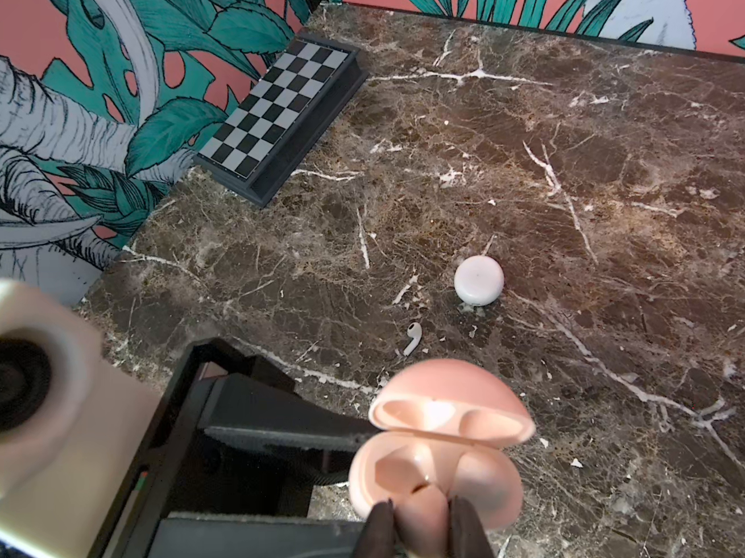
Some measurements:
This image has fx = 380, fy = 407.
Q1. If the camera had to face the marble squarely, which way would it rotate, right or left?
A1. right

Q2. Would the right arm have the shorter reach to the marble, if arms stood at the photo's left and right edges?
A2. yes

